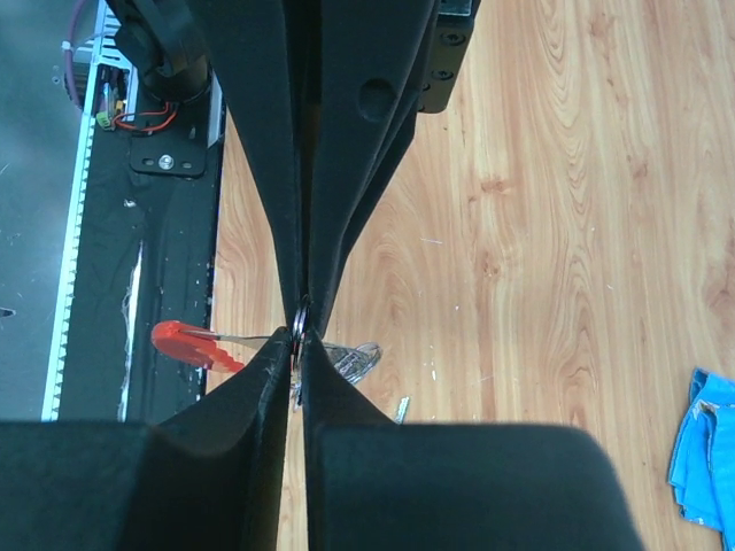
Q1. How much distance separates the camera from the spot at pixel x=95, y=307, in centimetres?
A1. Roughly 41.1cm

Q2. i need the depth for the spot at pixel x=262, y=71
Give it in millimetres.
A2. Roughly 100mm

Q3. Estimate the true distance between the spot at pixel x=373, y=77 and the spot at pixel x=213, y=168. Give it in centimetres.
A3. Roughly 40.0cm

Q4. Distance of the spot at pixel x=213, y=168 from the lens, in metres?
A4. Roughly 0.464m

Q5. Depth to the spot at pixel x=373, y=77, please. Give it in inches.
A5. Roughly 3.9in

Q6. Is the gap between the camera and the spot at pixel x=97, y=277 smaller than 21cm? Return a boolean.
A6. False

